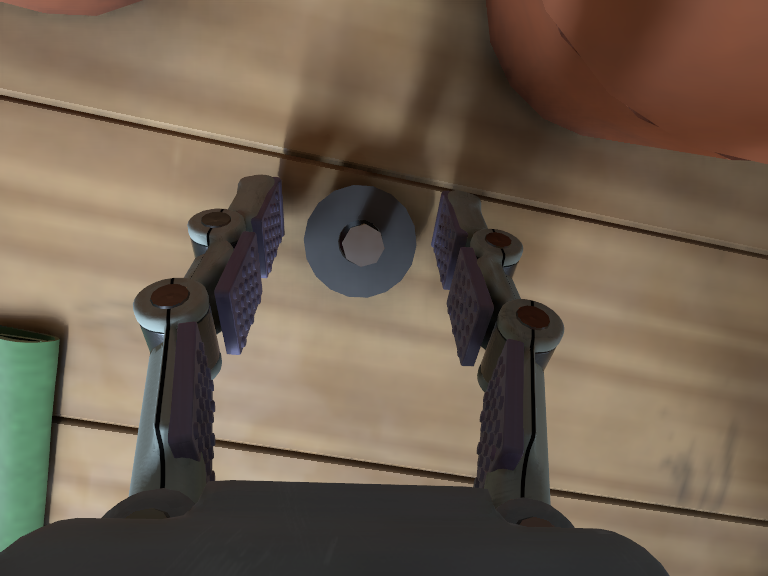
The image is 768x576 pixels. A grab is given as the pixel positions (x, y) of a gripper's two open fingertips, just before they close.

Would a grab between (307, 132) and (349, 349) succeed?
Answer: Yes

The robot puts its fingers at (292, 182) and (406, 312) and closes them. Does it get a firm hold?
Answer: Yes

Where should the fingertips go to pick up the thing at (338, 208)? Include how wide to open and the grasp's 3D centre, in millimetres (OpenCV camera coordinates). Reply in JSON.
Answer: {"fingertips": [[319, 162], [394, 317]], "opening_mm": 66, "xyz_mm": [-10, -18, 164]}

